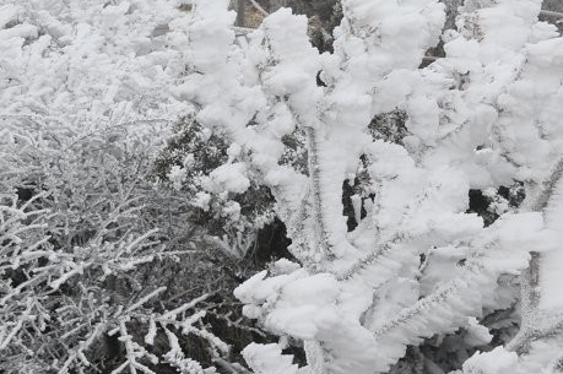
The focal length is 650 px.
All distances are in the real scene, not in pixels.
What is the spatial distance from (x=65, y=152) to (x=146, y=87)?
29.6 inches

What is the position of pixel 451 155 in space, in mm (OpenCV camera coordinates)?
(406, -79, 1581)

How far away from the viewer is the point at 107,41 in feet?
12.8

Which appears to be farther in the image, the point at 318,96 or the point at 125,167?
the point at 125,167

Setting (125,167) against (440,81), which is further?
(125,167)

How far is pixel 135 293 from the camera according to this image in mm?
2398

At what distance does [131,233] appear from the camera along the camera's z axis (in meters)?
2.45

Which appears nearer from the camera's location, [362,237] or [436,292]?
[436,292]

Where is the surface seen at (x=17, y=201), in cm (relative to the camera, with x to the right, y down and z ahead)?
(-109, 6, 266)

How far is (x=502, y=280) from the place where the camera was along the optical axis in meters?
1.82

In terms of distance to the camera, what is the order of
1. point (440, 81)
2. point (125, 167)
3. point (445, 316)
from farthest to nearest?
point (125, 167), point (440, 81), point (445, 316)

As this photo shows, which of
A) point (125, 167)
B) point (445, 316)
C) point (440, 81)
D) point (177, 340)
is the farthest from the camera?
point (125, 167)

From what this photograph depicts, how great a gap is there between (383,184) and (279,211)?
0.84 feet

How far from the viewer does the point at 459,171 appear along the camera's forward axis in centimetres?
146

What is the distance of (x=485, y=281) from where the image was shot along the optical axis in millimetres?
1199

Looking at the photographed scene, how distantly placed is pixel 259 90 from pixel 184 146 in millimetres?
1163

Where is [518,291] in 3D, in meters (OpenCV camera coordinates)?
(0.67, 0.29, 1.92)

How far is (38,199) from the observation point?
2.73 meters

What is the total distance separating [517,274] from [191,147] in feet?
5.17

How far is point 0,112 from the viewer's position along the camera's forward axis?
8.15ft

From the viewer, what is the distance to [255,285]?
1.24 m

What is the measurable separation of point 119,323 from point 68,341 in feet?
0.73

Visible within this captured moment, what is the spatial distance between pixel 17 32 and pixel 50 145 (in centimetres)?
46
